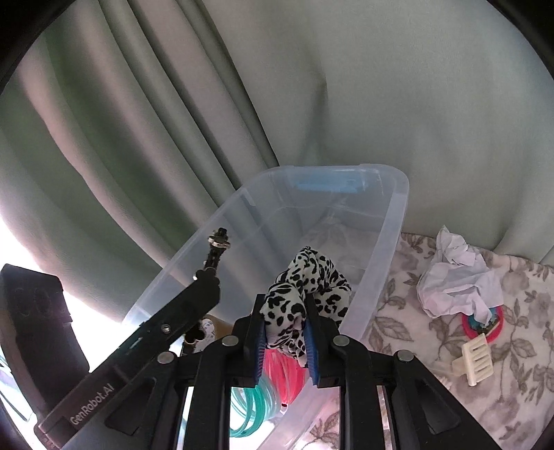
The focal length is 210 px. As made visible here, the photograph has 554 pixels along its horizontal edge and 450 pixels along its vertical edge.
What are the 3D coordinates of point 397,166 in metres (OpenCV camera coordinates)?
(0.146, -0.093, 0.223)

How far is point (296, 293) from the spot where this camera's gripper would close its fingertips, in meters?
0.021

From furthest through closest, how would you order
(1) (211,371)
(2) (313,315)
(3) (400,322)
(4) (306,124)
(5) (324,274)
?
1. (4) (306,124)
2. (3) (400,322)
3. (5) (324,274)
4. (2) (313,315)
5. (1) (211,371)

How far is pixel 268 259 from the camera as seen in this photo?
0.332m

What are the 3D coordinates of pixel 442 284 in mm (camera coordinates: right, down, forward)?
(187, 48, 188)

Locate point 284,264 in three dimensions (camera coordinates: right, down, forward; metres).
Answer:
(0.009, 0.038, 0.367)

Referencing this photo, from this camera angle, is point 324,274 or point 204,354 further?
point 324,274

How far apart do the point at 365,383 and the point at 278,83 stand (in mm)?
296

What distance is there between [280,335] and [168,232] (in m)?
0.237

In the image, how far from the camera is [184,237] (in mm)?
290

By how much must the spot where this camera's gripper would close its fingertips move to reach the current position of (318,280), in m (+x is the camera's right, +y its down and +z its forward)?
(0.023, -0.012, 0.003)

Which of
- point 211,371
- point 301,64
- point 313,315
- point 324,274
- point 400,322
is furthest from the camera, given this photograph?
point 400,322

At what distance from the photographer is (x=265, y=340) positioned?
98 millimetres

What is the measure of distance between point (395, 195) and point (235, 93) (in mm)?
245

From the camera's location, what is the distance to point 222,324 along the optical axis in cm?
20.6

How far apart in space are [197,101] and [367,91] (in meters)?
0.216

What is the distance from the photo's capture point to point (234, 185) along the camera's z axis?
0.335 metres

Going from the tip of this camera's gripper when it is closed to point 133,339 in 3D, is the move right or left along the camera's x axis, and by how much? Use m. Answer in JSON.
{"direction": "left", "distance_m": 0.073}

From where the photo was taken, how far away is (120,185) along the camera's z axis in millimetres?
196

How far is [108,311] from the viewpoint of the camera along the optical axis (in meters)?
0.194

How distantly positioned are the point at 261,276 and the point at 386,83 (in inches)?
12.15

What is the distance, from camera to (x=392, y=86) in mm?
150

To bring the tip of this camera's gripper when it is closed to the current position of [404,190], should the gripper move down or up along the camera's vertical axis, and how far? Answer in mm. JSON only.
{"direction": "up", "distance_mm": 82}

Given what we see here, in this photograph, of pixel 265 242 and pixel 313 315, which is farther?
pixel 265 242

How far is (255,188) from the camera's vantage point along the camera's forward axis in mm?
286

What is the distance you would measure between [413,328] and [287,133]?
31.2 centimetres
